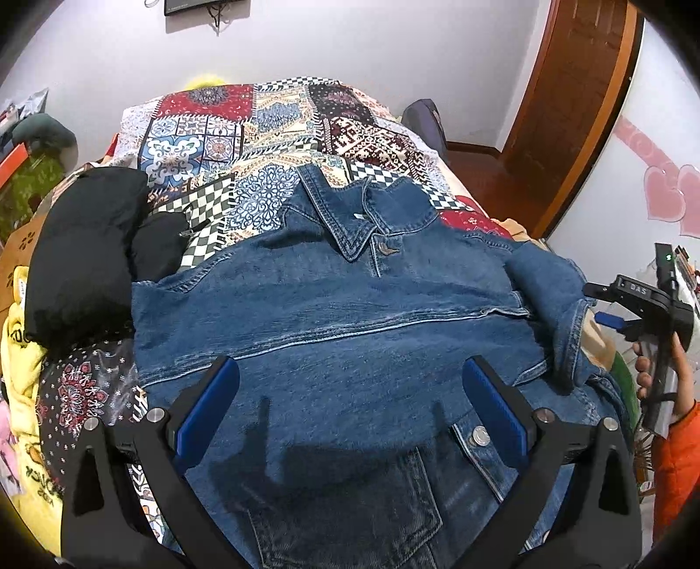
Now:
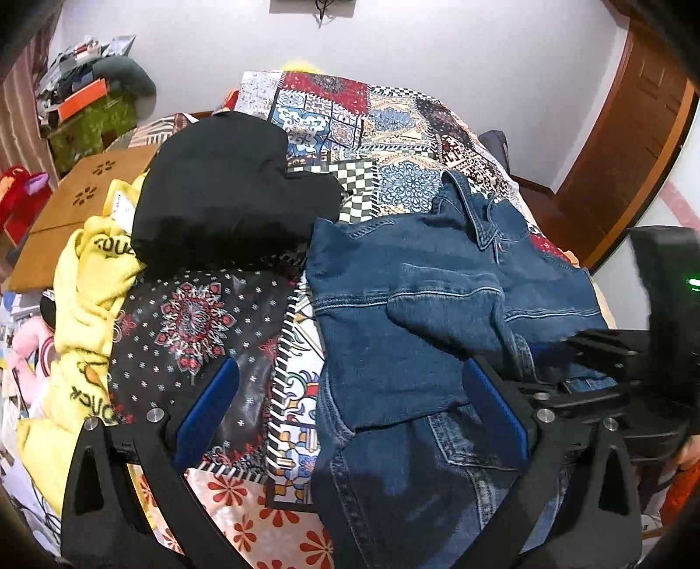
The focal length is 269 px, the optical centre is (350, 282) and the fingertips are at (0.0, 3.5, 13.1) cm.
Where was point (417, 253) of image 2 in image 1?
[252, 291]
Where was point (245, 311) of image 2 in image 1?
[114, 384]
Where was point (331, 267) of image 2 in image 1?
[152, 335]
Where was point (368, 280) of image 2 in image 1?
[186, 343]
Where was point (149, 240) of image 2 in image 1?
[34, 332]
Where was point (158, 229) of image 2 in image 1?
[34, 321]
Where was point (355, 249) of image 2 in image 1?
[181, 305]
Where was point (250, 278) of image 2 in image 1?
[115, 348]
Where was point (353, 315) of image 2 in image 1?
[170, 388]
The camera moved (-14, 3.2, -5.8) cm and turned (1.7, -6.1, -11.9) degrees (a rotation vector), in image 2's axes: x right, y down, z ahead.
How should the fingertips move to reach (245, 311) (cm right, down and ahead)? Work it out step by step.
Same point in image 1: (114, 384)
Lens distortion: too large to triangulate
Estimated depth ≈ 27.2 cm
Right of the camera ≈ -11.3 cm
Down from the camera ≈ 3.2 cm
From the fingertips = (right, down, depth) - fingertips = (-11.3, 3.2, 27.2) - (0.0, 3.5, 13.1) = (-11.3, -0.3, 14.1) cm
Between the fingers? no
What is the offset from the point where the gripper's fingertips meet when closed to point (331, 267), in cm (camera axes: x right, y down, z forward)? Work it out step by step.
Same point in image 1: (152, 335)
Lens distortion: too large to triangulate
Estimated depth ≈ 26.1 cm
Right of the camera = (x - centre x) * depth / focal length = (331 - 350) * 26.1 / 269 = -1.8 cm
Down from the camera = (y - centre y) * depth / focal length = (267 - 282) * 26.1 / 269 = -1.5 cm
From the fingertips = (right, down, depth) - fingertips = (-1.8, -1.5, 26.1) - (0.0, 3.5, 13.1) = (-1.8, -5.0, 13.0) cm
Between the fingers? no
